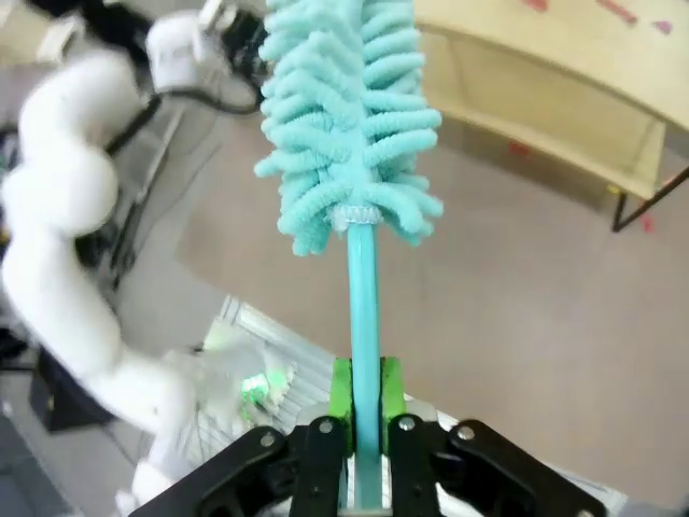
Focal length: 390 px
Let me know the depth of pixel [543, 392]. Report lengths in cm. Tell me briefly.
Pixel [543, 392] is at a depth of 54.5cm.
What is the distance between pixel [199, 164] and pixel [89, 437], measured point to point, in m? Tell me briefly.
The direct distance between pixel [199, 164] and pixel [89, 437] works out to 1.914m.
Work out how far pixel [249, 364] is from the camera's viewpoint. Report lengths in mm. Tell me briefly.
In this image, the depth of pixel [249, 364] is roughly 814mm.
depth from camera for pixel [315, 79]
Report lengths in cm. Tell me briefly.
The depth of pixel [315, 79] is 11.6cm.
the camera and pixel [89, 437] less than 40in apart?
No
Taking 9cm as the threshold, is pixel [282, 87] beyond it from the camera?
Yes
